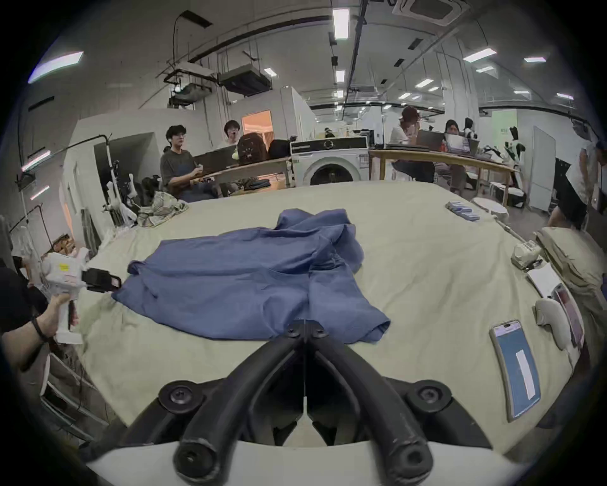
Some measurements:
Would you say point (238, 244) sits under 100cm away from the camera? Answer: Yes.
